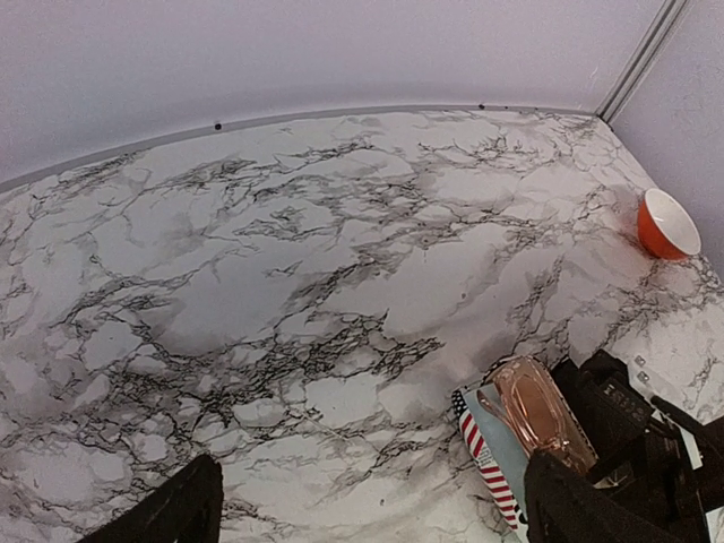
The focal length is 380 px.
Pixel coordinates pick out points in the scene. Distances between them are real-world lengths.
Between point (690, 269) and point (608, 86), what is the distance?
0.412m

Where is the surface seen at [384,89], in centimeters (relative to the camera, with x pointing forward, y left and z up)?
(49.5, -2.1, 26.7)

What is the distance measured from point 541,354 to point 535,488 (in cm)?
28.2

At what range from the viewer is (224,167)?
39.0 centimetres

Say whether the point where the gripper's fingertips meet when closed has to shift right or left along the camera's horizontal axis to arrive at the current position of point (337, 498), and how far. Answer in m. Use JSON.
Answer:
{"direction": "left", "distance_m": 0.024}

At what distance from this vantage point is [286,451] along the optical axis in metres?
0.261

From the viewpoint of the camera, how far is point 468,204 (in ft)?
1.384

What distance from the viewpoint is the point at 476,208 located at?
42.0cm

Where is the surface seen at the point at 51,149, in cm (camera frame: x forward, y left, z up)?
(35.5, 40.9, 16.6)

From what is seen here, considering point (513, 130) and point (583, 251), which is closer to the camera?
point (583, 251)

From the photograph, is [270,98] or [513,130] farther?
[513,130]

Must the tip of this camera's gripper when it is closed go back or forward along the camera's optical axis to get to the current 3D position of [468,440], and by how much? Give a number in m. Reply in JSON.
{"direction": "forward", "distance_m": 0.154}

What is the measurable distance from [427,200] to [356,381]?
0.710 ft

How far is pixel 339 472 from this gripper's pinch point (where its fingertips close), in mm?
192

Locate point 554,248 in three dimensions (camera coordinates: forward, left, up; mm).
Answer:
(413, -218, 36)

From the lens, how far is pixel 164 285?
31.0 cm

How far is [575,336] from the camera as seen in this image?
0.355 m

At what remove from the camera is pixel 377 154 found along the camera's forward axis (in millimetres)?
439

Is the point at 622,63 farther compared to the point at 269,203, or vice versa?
the point at 622,63

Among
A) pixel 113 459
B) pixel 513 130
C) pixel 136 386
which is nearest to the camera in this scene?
pixel 113 459

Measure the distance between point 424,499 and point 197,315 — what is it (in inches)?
9.38

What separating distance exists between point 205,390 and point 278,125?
32.5 centimetres

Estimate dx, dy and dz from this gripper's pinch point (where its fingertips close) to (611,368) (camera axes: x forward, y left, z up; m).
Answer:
(0.083, -0.131, 0.005)

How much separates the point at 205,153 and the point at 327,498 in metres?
0.375

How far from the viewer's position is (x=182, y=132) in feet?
1.387

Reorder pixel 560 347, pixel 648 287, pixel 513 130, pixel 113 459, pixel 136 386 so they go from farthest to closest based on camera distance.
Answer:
pixel 513 130 > pixel 648 287 > pixel 560 347 > pixel 136 386 > pixel 113 459

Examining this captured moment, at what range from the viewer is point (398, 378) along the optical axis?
12.04 inches
